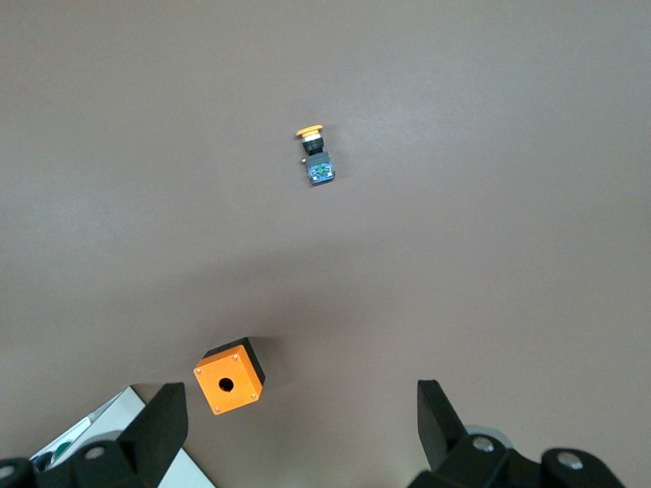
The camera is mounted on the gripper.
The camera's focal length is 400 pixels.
The orange box seen at (229, 373), left of the hand or right of it?
Answer:
Left.
Tell me how much farther the gripper must advance to line up with the orange box seen at (229, 373).
Answer:
0.378 meters.
